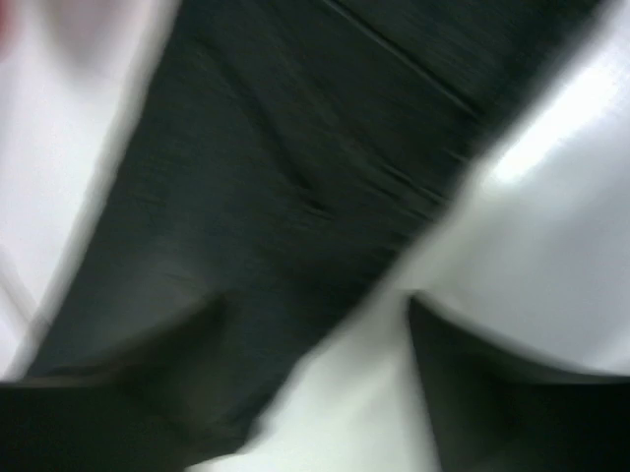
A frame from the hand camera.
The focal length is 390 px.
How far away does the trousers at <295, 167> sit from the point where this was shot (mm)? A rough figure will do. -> 220 mm
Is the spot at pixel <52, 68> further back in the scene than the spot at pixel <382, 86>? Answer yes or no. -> yes
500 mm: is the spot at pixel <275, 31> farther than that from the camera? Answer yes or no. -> no
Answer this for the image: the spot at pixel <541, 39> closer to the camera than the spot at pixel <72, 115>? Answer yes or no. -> yes
